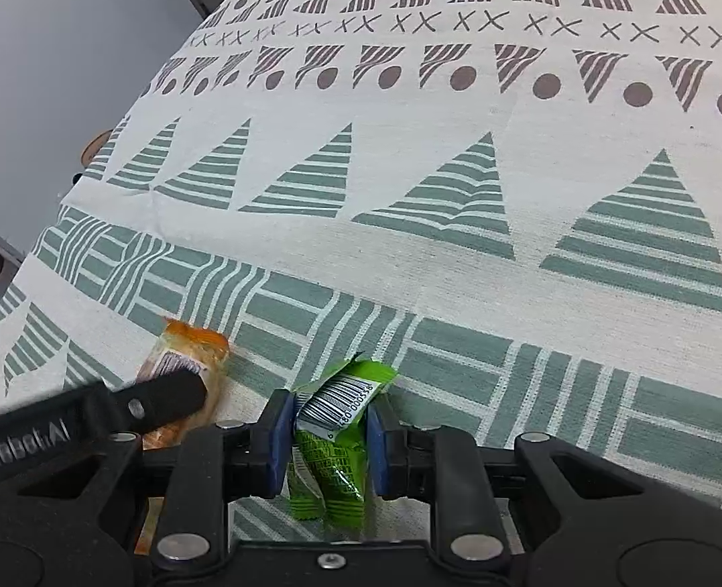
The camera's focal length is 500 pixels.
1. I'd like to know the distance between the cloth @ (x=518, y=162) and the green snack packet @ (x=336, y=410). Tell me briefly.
The 3D distance between the cloth @ (x=518, y=162) and the green snack packet @ (x=336, y=410) comes to 13.4 centimetres.
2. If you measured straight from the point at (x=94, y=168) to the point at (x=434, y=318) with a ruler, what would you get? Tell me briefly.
The point at (x=434, y=318) lies at a distance from the point at (x=94, y=168) of about 33.5 centimetres.
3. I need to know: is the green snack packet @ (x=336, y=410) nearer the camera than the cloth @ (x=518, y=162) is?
yes
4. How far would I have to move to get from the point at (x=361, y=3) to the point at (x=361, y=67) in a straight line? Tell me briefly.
Going straight from the point at (x=361, y=3) to the point at (x=361, y=67) covers 9.2 centimetres.
